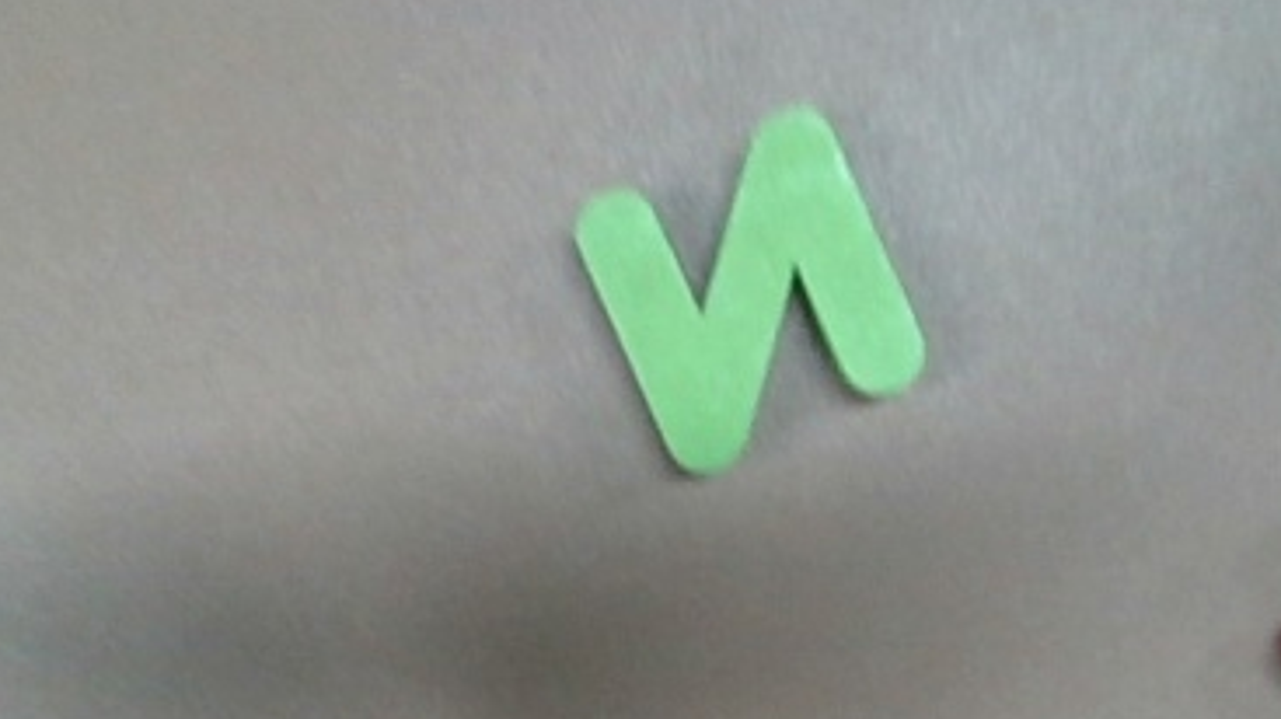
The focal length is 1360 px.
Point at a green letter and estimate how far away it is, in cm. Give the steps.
Location: (801, 232)
Edges: (622, 348), (877, 235)
Span in pixels = sqrt((877 - 622)**2 + (348 - 235)**2) = 279 px
True span ~ 2.9 cm
Depth = focal length * true span / span in pixels = 1360 * 2.9 / 279 = 14.1 cm
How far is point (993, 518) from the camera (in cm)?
15.0
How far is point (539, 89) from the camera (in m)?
0.147
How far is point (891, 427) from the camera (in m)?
0.150
